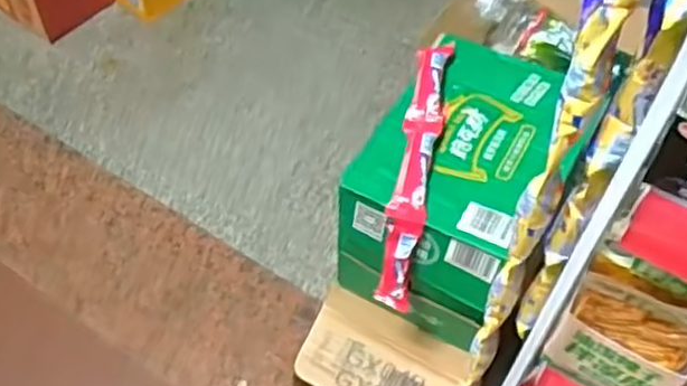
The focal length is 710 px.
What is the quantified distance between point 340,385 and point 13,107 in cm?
92.6

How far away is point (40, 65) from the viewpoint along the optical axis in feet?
4.799

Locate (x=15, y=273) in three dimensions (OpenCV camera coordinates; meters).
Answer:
(-0.543, 0.133, 1.116)

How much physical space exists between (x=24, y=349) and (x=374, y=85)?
0.804 metres

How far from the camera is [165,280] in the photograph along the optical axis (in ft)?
3.767

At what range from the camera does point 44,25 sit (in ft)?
4.803

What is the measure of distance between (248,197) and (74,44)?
0.579 m

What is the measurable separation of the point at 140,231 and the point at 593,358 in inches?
32.12

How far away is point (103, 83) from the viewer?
138.8cm

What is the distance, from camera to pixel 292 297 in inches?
44.23

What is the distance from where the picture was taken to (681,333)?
21.16 inches

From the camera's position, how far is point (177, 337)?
109.0cm

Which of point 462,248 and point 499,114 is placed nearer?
point 462,248

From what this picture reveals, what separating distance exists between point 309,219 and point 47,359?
480mm

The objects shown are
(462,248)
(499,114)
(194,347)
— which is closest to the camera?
(462,248)

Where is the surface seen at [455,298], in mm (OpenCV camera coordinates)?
(122, 119, 812)

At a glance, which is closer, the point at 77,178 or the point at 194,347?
the point at 194,347

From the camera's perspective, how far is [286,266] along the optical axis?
1.158 m

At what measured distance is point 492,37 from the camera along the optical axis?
1.037 metres

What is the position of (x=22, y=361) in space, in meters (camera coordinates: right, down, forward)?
(-0.499, 0.263, 1.048)

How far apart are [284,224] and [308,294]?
145mm

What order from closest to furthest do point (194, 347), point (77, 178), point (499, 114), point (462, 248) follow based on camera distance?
point (462, 248), point (499, 114), point (194, 347), point (77, 178)

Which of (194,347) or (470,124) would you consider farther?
(194,347)
